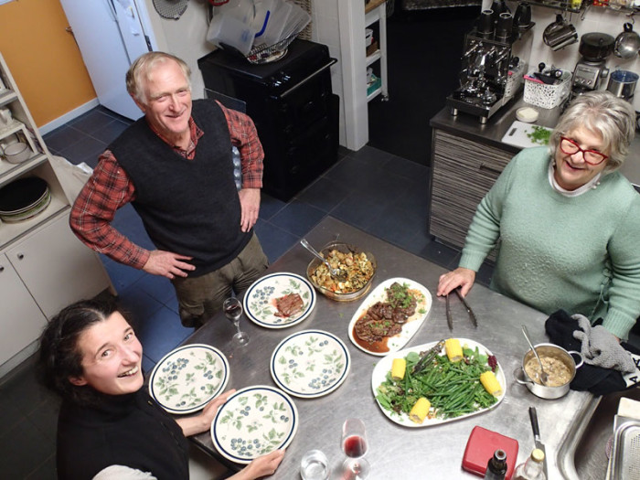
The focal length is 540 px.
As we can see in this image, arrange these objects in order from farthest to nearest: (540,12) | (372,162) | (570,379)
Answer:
(372,162), (540,12), (570,379)

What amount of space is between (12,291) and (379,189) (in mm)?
2472

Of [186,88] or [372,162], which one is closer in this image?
[186,88]

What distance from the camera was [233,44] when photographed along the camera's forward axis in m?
3.61

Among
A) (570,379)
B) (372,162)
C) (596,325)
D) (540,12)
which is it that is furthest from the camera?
(372,162)

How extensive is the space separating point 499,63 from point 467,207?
0.82 m

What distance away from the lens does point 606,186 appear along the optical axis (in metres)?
1.72

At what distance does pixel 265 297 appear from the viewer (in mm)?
2047

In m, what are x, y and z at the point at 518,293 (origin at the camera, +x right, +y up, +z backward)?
(0.75, -0.20, -2.04)

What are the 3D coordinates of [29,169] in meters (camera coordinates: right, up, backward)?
(-1.52, 0.37, -2.84)

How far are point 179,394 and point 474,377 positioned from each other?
0.95 m

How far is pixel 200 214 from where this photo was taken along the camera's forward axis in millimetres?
2158

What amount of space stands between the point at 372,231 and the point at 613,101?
2129 mm

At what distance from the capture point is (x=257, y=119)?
12.1 feet

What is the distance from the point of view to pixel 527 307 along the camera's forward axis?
6.13ft

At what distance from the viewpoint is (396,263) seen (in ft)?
6.85

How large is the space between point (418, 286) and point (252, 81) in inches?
82.6

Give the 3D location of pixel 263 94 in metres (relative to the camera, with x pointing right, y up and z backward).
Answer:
(-0.36, 0.94, -3.51)

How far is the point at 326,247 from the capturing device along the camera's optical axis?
84.0 inches

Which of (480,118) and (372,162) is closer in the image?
(480,118)

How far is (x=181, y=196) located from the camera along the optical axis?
81.6 inches

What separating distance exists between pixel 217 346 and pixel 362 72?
9.16 feet

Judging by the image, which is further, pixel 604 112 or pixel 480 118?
pixel 480 118
